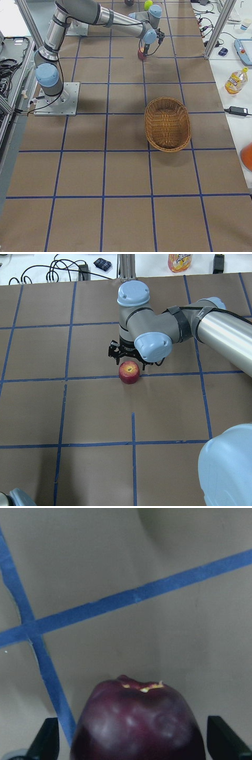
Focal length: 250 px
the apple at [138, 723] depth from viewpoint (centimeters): 12.7
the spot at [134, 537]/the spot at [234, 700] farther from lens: spot at [234, 700]
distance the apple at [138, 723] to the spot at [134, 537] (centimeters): 11.0
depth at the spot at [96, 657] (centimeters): 16.8
